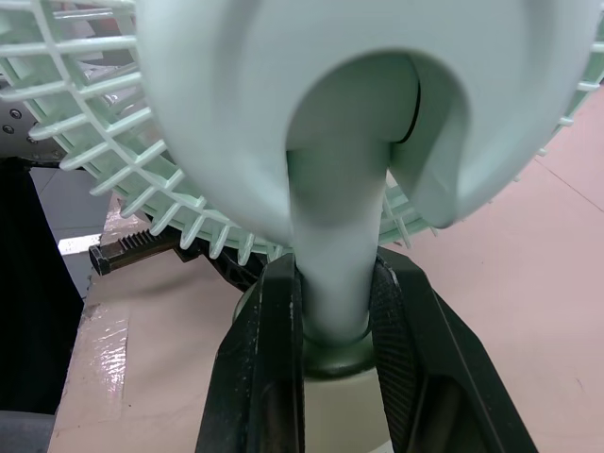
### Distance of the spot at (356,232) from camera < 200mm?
Yes

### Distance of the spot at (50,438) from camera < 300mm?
Yes

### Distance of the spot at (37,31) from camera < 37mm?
No

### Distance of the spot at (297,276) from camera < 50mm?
No

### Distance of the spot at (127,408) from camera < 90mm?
No

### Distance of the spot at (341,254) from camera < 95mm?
Yes

